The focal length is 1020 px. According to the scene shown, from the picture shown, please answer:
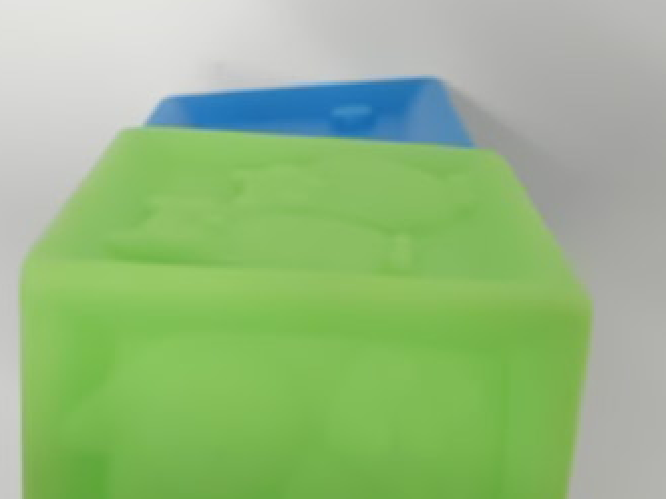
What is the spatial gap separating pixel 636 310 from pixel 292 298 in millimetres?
134

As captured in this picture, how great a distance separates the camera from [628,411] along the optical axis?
219 mm

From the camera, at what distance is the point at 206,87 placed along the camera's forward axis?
19.5 centimetres

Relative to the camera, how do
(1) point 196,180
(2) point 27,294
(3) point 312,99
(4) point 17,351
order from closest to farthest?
1. (2) point 27,294
2. (1) point 196,180
3. (3) point 312,99
4. (4) point 17,351

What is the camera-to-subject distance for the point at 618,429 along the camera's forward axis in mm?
220

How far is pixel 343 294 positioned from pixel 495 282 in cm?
1.5

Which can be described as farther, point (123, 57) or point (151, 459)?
point (123, 57)

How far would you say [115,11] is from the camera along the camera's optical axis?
0.190 meters

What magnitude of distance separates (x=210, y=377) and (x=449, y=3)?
11.5 centimetres

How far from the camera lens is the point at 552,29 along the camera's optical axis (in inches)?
7.56

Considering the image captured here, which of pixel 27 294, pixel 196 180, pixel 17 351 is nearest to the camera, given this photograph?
pixel 27 294

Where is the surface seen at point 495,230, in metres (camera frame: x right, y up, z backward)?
(0.018, 0.002, -0.113)

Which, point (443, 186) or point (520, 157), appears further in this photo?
point (520, 157)

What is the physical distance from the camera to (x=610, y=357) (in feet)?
0.705

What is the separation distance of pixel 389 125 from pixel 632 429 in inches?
3.71

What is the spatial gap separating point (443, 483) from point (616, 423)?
0.423 ft

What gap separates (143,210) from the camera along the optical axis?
0.111 meters

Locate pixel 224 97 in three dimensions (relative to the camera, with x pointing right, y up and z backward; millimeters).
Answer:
(-21, 29, -192)

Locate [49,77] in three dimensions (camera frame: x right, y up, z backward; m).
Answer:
(-0.055, 0.033, -0.194)

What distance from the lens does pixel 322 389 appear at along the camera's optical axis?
0.321ft

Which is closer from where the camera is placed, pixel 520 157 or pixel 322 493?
pixel 322 493

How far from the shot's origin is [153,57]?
19.3 cm

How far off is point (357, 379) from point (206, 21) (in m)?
0.112
